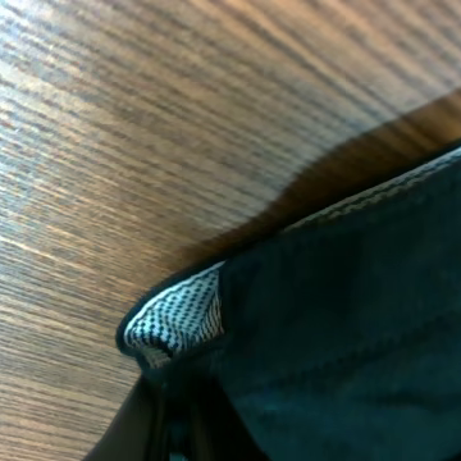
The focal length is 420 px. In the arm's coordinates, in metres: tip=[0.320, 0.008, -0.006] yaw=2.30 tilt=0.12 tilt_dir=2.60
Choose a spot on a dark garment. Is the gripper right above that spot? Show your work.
Dark garment: pixel (384, 334)
Going straight down, the gripper lands at: (175, 359)
Gap right in the image ≈ 0.053 m
Gap up in the image ≈ 0.004 m
Image right, in the arm's axes = (cos(yaw), sin(yaw)) = (cos(2.30), sin(2.30)) = (-0.666, 0.746)
Image up, in the arm's axes = (-sin(yaw), cos(yaw)) = (-0.746, -0.666)
Move = gap right * image right + gap up * image up = 0.053 * (-0.666, 0.746) + 0.004 * (-0.746, -0.666) = (-0.038, 0.037) m
New position = tip + move = (0.320, 0.008) + (-0.038, 0.037) = (0.282, 0.045) m
Length of the move = sqrt((-0.038)^2 + 0.037^2) = 0.053 m
Lined up (within 0.02 m)? 0.053 >= 0.02, so no
